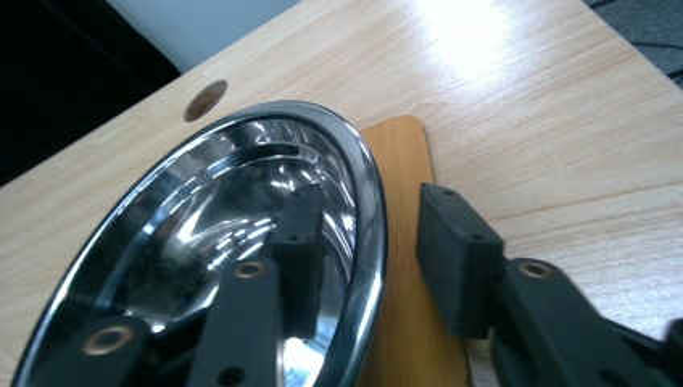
Checking: how far is the spot at (x=235, y=292) from the mat at (x=403, y=153) (cm)? Answer: 10
Find the distance between the bowl at (x=226, y=202) and the camera. (in cm) Answer: 17
I want to know how far the spot at (x=385, y=78) is from the camera. (in cm) Answer: 19
Give the depth of the mat at (x=403, y=153) relative to the camera. (in cm) Answer: 15
Estimate, in the real 3D scene, the distance from the spot at (x=456, y=334) to the bowl at (x=226, y=202). (in cm) Answer: 13
